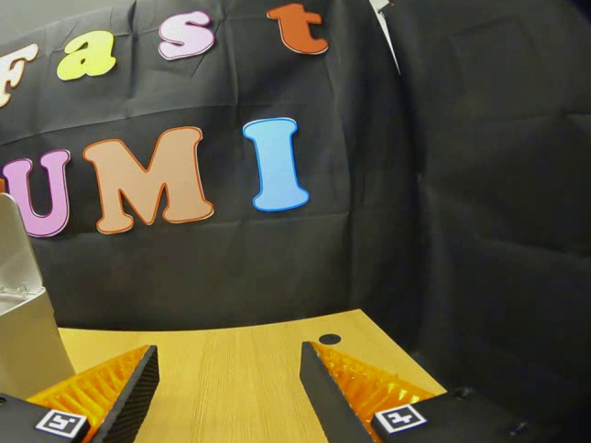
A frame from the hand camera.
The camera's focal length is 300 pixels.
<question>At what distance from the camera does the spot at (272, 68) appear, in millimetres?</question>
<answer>The spot at (272, 68) sits about 855 millimetres away.</answer>
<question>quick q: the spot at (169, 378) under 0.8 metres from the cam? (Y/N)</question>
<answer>Y</answer>
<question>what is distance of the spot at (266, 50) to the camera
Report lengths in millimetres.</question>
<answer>It's roughly 853 millimetres from the lens.</answer>
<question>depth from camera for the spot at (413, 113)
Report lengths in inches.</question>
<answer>37.3 inches or so.</answer>
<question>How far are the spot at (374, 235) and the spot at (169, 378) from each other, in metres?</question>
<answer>Around 0.716 metres, point to point.</answer>
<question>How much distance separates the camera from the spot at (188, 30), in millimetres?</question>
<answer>Somewhere near 805 millimetres.</answer>
